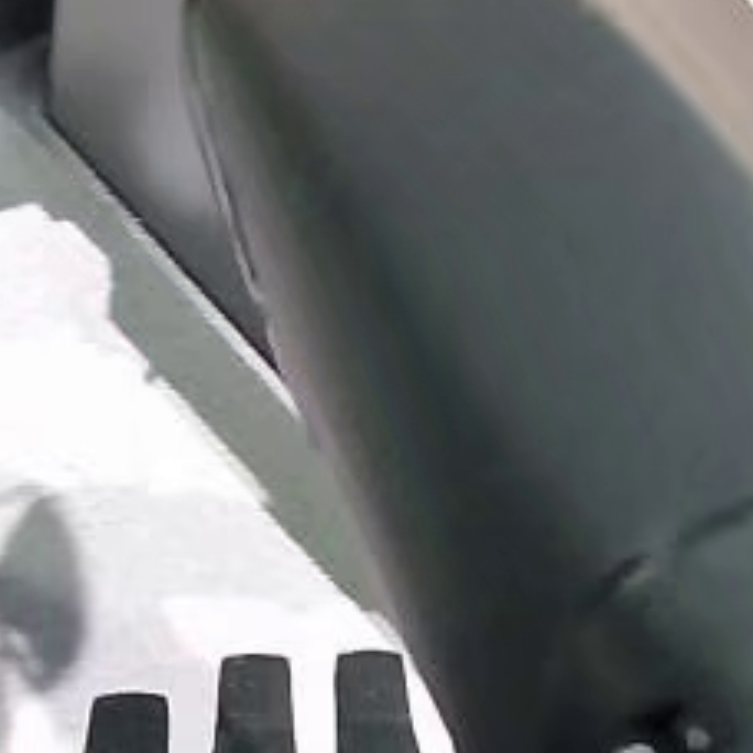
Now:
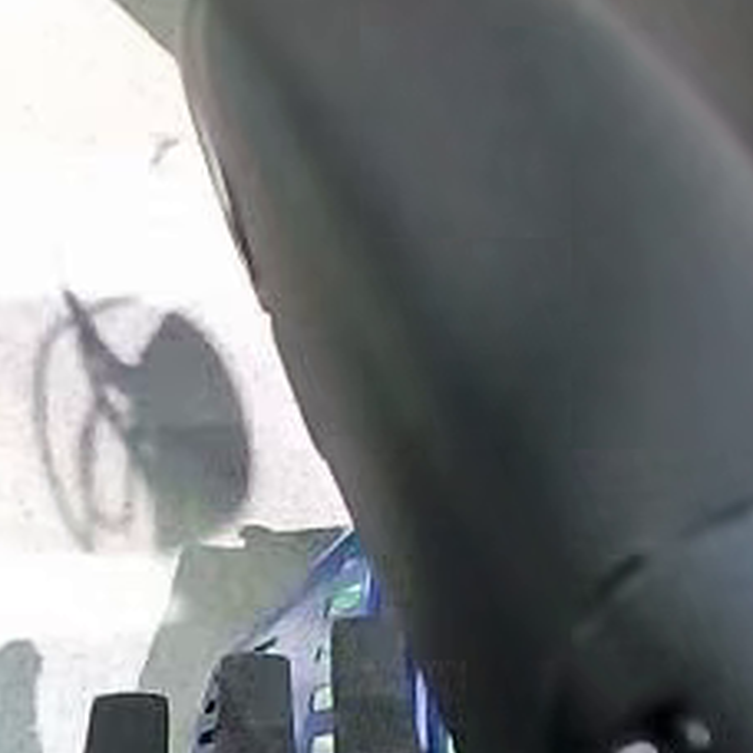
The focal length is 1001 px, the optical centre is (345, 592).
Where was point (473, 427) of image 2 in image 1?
on the gripper
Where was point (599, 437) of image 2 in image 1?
on the gripper
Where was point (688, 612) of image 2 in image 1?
on the gripper
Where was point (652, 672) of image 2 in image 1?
on the gripper
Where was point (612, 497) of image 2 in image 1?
on the gripper
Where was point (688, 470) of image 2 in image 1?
on the gripper
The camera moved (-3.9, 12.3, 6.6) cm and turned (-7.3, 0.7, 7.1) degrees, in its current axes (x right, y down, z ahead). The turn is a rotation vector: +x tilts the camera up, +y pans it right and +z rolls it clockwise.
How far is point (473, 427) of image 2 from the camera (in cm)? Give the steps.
Same point in image 1: it moves with the camera, so can't triangulate
Depth ≈ 6.6 cm
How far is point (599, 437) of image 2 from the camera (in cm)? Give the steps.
Same point in image 1: it moves with the camera, so can't triangulate
Depth ≈ 6.0 cm
